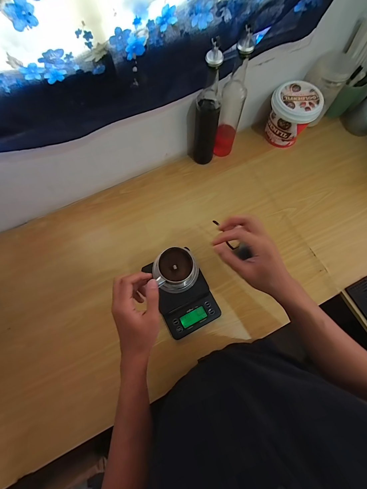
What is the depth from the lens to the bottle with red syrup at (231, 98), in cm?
56.4
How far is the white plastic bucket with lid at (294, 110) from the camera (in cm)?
66.1
